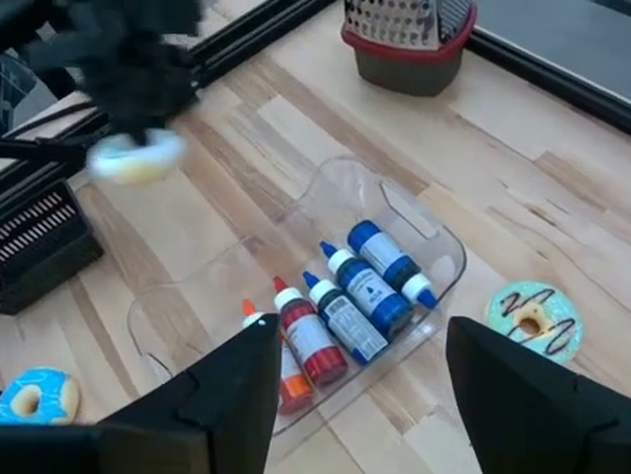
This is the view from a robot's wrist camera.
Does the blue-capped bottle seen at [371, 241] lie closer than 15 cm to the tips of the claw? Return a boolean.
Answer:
false
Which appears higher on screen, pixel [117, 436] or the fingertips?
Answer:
the fingertips
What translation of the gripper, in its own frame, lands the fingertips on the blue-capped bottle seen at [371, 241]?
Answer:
3.6 cm to the right; 9.2 cm down; 33.8 cm forward
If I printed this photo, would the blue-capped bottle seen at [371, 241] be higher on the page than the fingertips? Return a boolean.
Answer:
true
